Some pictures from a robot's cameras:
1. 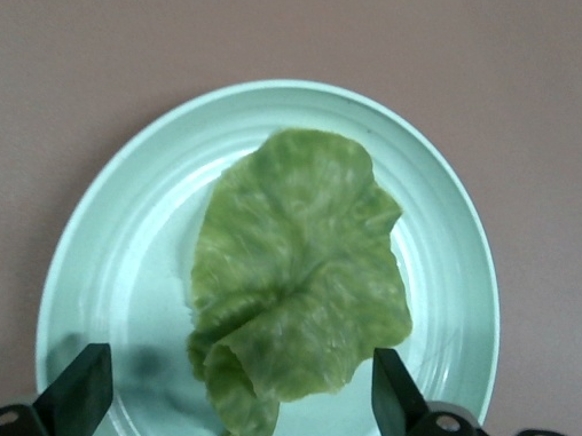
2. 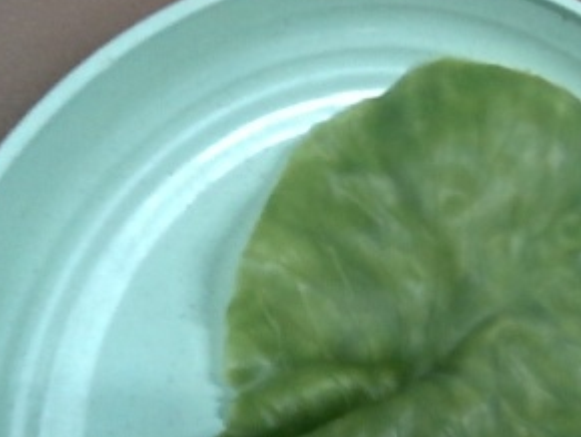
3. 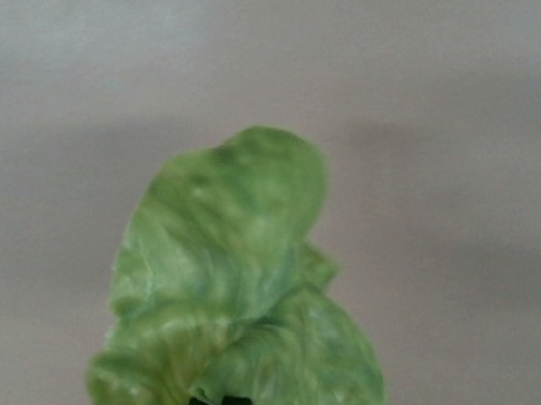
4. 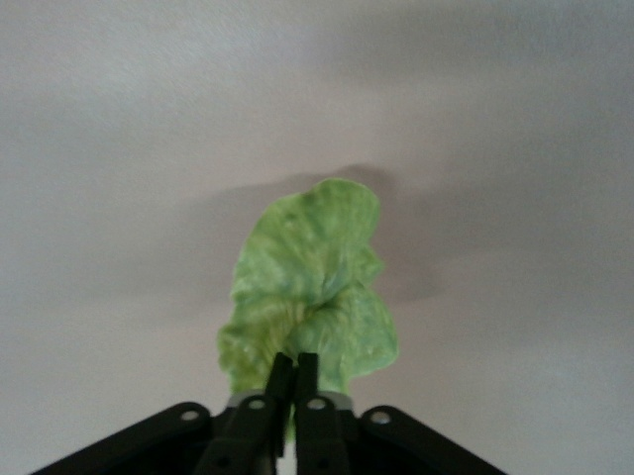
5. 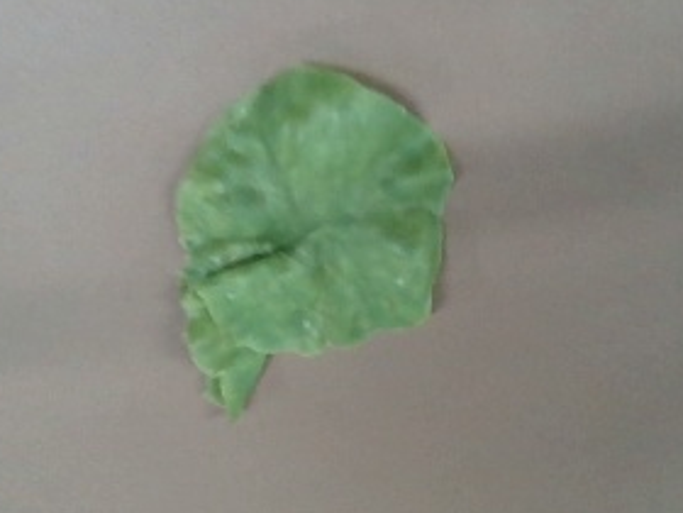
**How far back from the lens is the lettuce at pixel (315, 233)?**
Roughly 364 millimetres.

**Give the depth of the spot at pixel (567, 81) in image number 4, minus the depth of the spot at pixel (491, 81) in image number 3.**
-110 millimetres.

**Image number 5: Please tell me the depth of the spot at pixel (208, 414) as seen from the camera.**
Roughly 405 millimetres.

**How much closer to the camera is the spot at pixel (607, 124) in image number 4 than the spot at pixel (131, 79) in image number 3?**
118 millimetres.

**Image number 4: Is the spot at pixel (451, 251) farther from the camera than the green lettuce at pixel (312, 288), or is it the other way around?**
The spot at pixel (451, 251).

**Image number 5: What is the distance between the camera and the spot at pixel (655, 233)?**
Roughly 371 millimetres.

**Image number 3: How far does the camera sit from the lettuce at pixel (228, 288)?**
Roughly 165 millimetres.

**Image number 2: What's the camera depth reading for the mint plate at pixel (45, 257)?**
Roughly 150 millimetres.

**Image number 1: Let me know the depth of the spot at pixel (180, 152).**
Roughly 172 millimetres.

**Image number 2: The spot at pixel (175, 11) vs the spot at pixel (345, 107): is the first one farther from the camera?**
No.

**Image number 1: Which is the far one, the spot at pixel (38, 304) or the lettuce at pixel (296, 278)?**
The lettuce at pixel (296, 278).

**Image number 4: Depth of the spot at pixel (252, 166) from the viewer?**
Roughly 241 millimetres.

